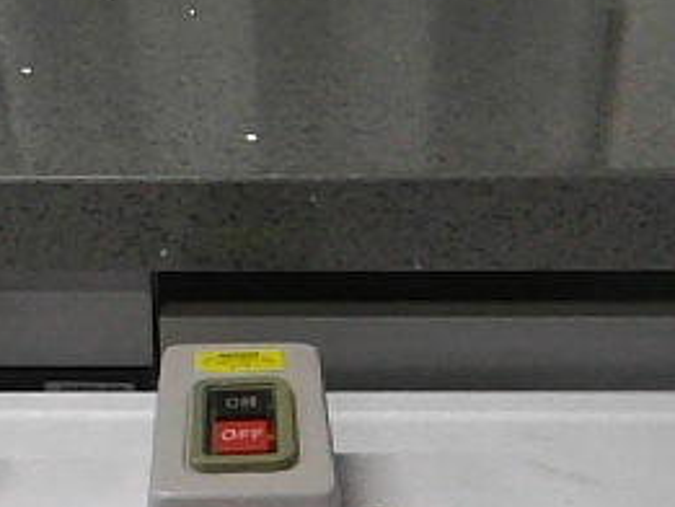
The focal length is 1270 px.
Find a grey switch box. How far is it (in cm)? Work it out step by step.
Location: (244, 479)
Opposite edges: (149, 485), (341, 481)
Span in pixels = √((341 - 149)² + (485 - 481)²) = 192 px
Physical span ≈ 5.7 cm
Distance = focal length · physical span / span in pixels = 1270 · 5.7 / 192 = 37.7 cm
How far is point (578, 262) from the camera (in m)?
0.48
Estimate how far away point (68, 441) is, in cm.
50.0
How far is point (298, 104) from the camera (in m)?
0.57
